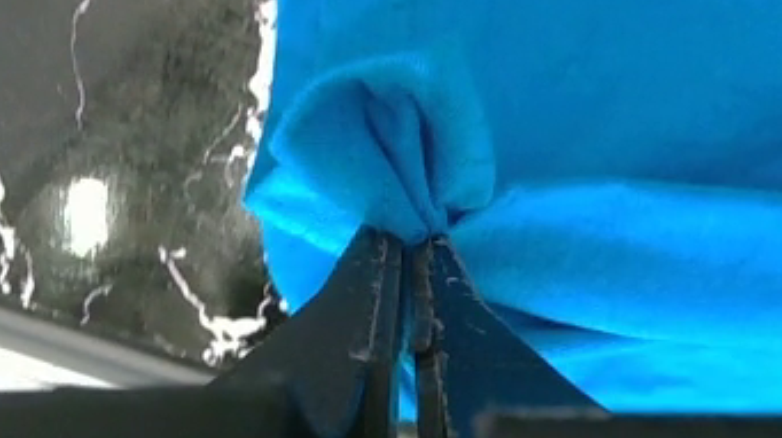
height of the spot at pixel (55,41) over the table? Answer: ~0.0 cm.
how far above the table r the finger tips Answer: ~11.2 cm.
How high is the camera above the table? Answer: ~21.4 cm.
